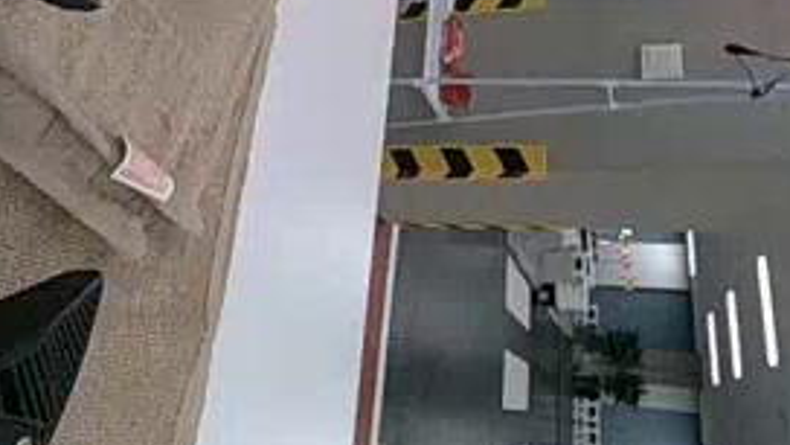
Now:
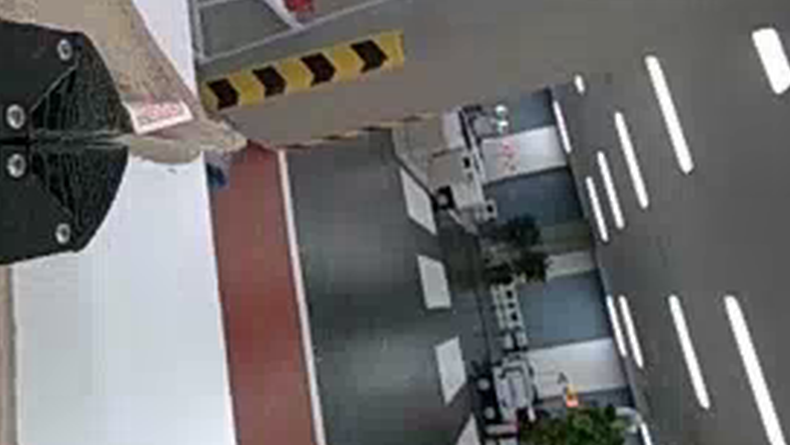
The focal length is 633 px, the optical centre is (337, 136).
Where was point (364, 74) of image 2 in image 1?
[501, 180]
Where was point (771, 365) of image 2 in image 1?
out of view
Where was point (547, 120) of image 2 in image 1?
[675, 238]
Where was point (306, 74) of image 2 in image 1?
[443, 166]
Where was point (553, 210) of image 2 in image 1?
[661, 334]
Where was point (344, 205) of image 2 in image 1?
[444, 285]
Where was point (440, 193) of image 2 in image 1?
[543, 288]
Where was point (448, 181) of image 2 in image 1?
[555, 279]
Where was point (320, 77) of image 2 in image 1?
[457, 172]
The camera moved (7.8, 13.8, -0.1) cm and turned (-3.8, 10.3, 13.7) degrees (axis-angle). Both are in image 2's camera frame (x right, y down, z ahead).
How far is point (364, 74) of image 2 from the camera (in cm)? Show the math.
Same point in image 1: (501, 180)
Lens distortion: small
With the camera's turn undone = (501, 180) rotated by (3.8, -10.3, -13.7) degrees = (385, 112)
Parallax in y = 112 - 74 = 38 px
Pixels from centre = 112 - 136 = -24 px
Depth = (focal length * move down - pixels from centre * move ahead) / parallax = (633 * 13.8 - (-24) * (-0.1)) / 38 = (8735.4 - 2.4) / 38 = 8733 / 38 = 229.8 cm
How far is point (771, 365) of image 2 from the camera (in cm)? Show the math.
Same point in image 1: out of view, so can't triangulate
Depth ~ 483.4 cm
